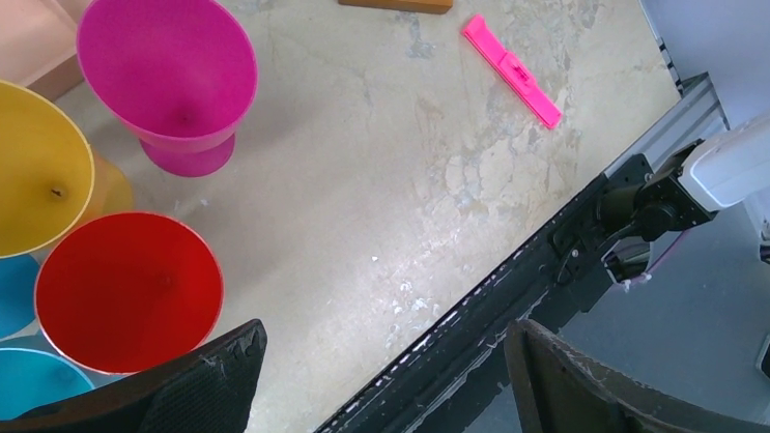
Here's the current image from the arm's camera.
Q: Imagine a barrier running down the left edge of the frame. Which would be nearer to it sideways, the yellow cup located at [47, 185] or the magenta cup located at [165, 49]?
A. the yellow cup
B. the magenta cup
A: A
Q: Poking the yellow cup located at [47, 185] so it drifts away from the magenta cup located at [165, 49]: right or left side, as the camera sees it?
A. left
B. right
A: B
